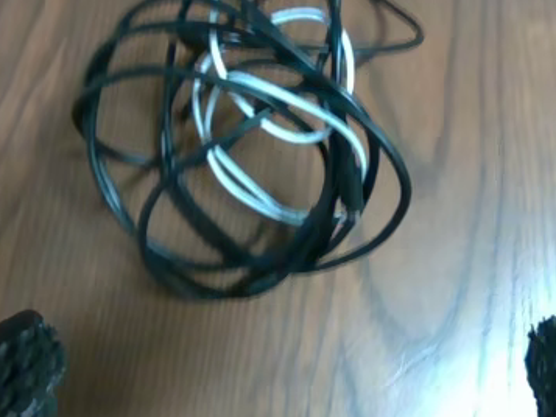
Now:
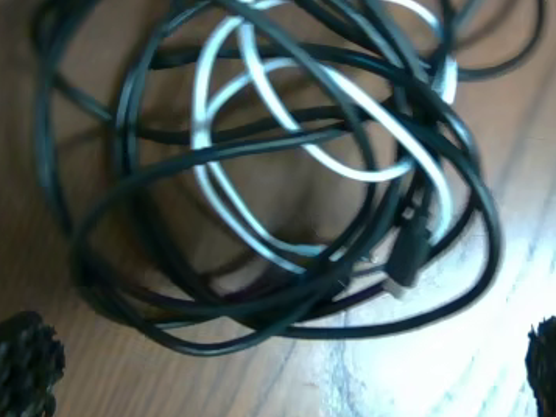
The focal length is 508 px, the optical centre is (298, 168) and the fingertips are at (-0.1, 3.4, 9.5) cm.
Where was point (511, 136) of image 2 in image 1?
[441, 99]
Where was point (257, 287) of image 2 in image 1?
[277, 244]
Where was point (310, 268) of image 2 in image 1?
[305, 219]
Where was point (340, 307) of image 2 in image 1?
[335, 243]
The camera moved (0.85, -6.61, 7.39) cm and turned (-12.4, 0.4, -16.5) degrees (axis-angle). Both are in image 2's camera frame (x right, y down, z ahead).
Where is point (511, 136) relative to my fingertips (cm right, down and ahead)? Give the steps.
In image 1: (441, 99)
Lens distortion: small
Corrected for the turn = (441, 99) rotated by (12.4, -0.4, 16.5) degrees = (474, 30)
Shift in y = 30 − 136 = -106 px
Pixels from centre = 30 − 168 = -138 px
Depth = (focal length × move down − pixels from centre × move ahead) ÷ shift = (508 × (-6.61) − (-138) × 7.39) ÷ (-106) = (-3357.88 − (-1019.82)) ÷ (-106) = -2338.06 ÷ (-106) = 22.1 cm
Right of the camera = (x − centre x) × depth ÷ focal length = (511 − 298) × 22.1 ÷ 508 = 9.3 cm
Down from the camera = (y − centre y) × depth ÷ focal length = (136 − 168) × 22.1 ÷ 508 = -1.4 cm
From the fingertips = (right, down, depth) − fingertips = (9.3, -1.4, 22.1) − (-0.1, 3.4, 9.5) = (9.4, -4.8, 12.6) cm
Would the fingertips close on that exact spot? no
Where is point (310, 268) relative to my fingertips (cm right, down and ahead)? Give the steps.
In image 1: (305, 219)
Lens distortion: small
Corrected for the turn = (305, 219) rotated by (12.4, -0.4, 16.5) degrees = (302, 110)
Shift in y = 110 − 268 = -158 px
Pixels from centre = 110 − 168 = -58 px
Depth = (focal length × move down − pixels from centre × move ahead) ÷ shift = (508 × (-6.61) − (-58) × 7.39) ÷ (-158) = (-3357.88 − (-428.62)) ÷ (-158) = -2929.26 ÷ (-158) = 18.5 cm
Right of the camera = (x − centre x) × depth ÷ focal length = (310 − 298) × 18.5 ÷ 508 = 0.4 cm
Down from the camera = (y − centre y) × depth ÷ focal length = (268 − 168) × 18.5 ÷ 508 = 3.6 cm
From the fingertips = (right, down, depth) − fingertips = (0.4, 3.6, 18.5) − (-0.1, 3.4, 9.5) = (0.5, 0.2, 9.0) cm
Would the fingertips close on that exact spot? no
